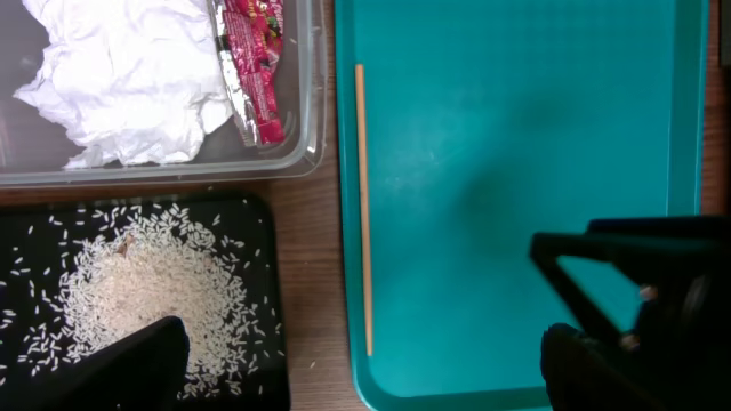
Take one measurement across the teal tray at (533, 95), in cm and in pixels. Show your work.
Actual span ≈ 30.3 cm
Edge pixels: (343, 205), (698, 205)
Span in pixels = 698 − 343 = 355 px
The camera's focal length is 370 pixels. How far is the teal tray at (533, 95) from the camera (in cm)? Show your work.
Distance = focal length × actual span / span in pixels = 370 × 30.3 / 355 = 31.6 cm
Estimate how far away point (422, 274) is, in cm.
31.6
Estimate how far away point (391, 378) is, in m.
0.322
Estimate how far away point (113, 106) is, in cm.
26.6
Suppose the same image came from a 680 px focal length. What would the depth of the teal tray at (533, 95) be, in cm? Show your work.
Distance = focal length × actual span / span in pixels = 680 × 30.3 / 355 = 58.0 cm
